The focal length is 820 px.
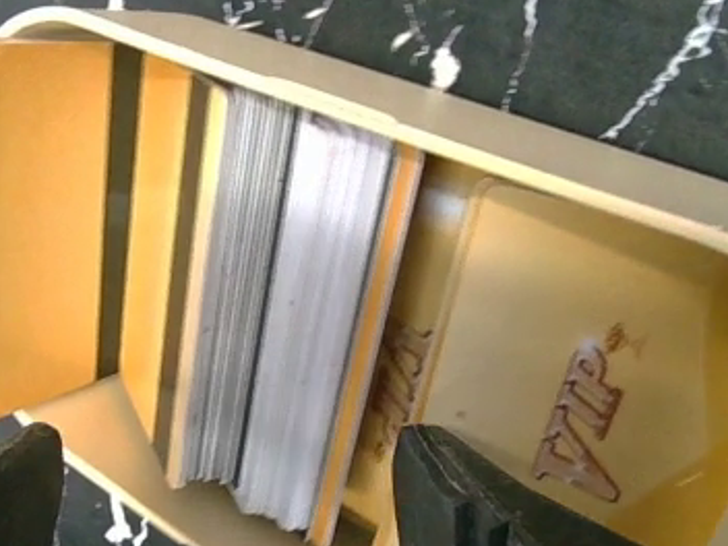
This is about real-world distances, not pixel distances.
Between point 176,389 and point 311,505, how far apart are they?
3.7 cm

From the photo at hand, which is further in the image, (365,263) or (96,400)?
(96,400)

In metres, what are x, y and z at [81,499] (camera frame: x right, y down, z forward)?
(-0.095, 0.076, 0.261)

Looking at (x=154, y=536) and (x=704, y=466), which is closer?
(x=704, y=466)

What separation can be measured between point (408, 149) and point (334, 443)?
0.058 metres

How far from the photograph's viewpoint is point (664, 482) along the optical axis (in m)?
0.144

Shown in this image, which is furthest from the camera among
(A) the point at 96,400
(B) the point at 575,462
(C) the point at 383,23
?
(A) the point at 96,400

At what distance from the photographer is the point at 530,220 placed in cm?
13.7

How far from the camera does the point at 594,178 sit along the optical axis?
0.115 meters

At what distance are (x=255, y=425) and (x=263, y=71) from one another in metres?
0.069

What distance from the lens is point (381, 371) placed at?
0.547 feet

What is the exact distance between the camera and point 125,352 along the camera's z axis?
8.16 inches

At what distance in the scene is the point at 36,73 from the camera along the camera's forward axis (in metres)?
0.161

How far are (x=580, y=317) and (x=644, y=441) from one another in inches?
0.98

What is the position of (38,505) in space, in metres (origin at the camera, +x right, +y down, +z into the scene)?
(-0.052, 0.037, 0.122)

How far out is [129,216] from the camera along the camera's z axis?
0.635 feet

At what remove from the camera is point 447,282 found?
0.145 metres

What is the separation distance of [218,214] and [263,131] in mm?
18

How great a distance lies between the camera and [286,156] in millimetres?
145

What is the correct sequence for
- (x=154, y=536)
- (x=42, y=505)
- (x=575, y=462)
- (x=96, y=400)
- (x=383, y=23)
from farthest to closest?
(x=154, y=536)
(x=96, y=400)
(x=383, y=23)
(x=575, y=462)
(x=42, y=505)

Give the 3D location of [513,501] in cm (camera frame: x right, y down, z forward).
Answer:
(1.9, 2.9, 10.2)

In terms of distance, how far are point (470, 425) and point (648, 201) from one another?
0.191 feet

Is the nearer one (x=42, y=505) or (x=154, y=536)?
(x=42, y=505)
